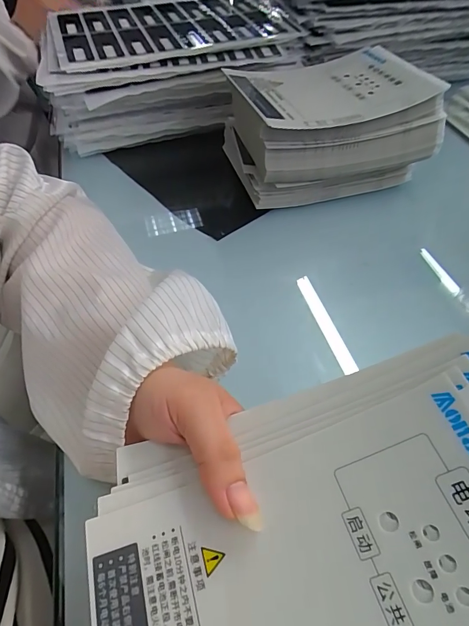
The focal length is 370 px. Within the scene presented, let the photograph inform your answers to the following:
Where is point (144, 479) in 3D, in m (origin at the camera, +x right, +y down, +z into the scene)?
(-0.045, 0.083, 0.184)

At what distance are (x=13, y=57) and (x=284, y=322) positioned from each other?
0.610m

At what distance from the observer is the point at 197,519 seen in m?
0.169

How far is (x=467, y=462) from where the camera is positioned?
14.5cm

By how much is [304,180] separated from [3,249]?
27.4 centimetres

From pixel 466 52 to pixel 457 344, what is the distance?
0.579 meters

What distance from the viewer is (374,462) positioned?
0.521ft

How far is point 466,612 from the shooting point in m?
0.129

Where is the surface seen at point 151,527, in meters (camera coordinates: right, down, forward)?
(-0.038, 0.098, 0.170)

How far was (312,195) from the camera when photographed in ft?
1.289

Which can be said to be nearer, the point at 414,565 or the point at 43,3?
the point at 414,565

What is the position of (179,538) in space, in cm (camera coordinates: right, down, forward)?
(-2.5, 10.1, 16.7)

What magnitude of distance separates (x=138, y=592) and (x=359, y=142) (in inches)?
14.93

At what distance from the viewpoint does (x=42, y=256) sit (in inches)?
10.17

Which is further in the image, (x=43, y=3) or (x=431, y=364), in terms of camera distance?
(x=43, y=3)

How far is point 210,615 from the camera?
0.150m

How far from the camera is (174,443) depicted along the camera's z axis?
0.188 m

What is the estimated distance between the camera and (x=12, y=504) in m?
0.263

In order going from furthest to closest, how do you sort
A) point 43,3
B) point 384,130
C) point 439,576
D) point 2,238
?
point 43,3 → point 384,130 → point 2,238 → point 439,576

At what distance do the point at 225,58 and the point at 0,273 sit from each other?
1.100 feet

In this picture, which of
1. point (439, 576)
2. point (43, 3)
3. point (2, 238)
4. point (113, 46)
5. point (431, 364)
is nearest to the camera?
point (439, 576)
